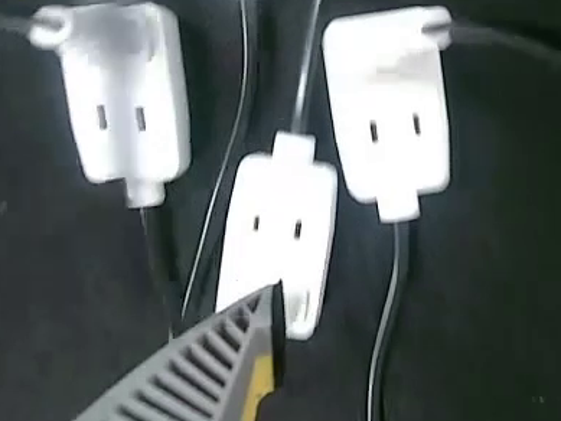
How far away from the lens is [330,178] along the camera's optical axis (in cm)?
17.9

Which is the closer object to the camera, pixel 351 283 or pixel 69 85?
pixel 69 85

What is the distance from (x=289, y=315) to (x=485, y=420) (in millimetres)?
73

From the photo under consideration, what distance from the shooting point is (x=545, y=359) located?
0.20 m

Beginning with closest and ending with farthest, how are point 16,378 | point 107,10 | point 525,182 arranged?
point 107,10
point 525,182
point 16,378

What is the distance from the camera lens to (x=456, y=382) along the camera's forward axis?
0.20 m

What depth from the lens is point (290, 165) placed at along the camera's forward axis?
178 millimetres

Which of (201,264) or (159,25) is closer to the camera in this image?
(159,25)

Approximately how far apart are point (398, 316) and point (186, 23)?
107 mm

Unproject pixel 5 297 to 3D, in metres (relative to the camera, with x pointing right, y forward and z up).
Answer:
(-0.086, 0.212, -0.027)

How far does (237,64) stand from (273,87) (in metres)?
0.01

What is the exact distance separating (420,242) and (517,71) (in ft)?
0.18

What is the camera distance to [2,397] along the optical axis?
219 millimetres

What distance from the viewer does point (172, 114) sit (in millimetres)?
180

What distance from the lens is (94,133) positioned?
178mm

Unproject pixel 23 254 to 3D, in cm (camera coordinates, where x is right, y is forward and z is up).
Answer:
(-7.9, 20.8, -1.4)

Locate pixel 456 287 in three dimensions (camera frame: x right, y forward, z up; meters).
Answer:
(0.053, 0.194, -0.023)

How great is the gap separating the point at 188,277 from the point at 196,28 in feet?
0.24

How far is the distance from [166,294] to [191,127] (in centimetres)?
5.2

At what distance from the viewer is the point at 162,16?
17.6 cm

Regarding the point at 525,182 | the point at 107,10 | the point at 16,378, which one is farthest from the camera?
the point at 16,378

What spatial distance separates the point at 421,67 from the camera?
0.17 meters
